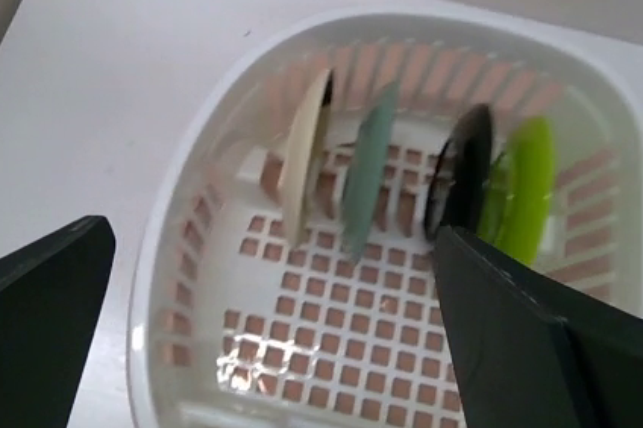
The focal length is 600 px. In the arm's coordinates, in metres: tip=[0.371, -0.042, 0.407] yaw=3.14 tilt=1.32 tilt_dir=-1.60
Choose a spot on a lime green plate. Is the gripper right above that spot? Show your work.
Lime green plate: at (522, 176)
Spot straight below the gripper: (247, 380)
Gap right in the image ≈ 0.192 m
Gap up in the image ≈ 0.129 m
Image right, in the arm's axes = (cos(yaw), sin(yaw)) = (cos(3.14), sin(3.14)) = (-1.000, 0.002)
Image up, in the arm's axes = (-sin(yaw), cos(yaw)) = (-0.002, -1.000)
Move = gap right · image right + gap up · image up = 0.192 · (-1.000, 0.002) + 0.129 · (-0.002, -1.000) = (-0.192, -0.129) m
Target = tip + move = (0.371, -0.042) + (-0.192, -0.129) = (0.179, -0.171) m
Length of the move = √((-0.192)² + (-0.129)²) = 0.231 m
Lined up (within 0.02 m)? 0.231 ≥ 0.02, so no
